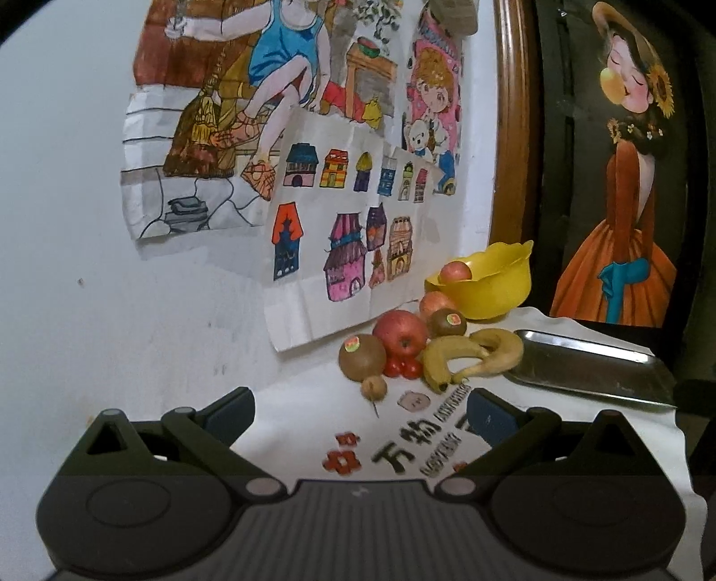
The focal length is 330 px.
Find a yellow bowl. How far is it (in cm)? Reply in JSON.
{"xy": [500, 283], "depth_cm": 53.2}
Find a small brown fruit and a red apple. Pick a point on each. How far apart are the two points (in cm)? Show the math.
Small brown fruit: at (361, 355), depth ~ 38.3 cm
Red apple: at (401, 331), depth ~ 41.8 cm
Difference across the image ~ 5.7 cm
Depth difference = 41.8 - 38.3 = 3.5 cm
Distance = sqrt(difference across the image**2 + depth difference**2) = sqrt(5.7**2 + 3.5**2) = 6.7 cm
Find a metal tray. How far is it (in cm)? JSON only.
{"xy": [555, 362], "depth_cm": 46.1}
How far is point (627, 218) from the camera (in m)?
0.807
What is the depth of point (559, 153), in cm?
77.9
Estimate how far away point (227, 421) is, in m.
0.110
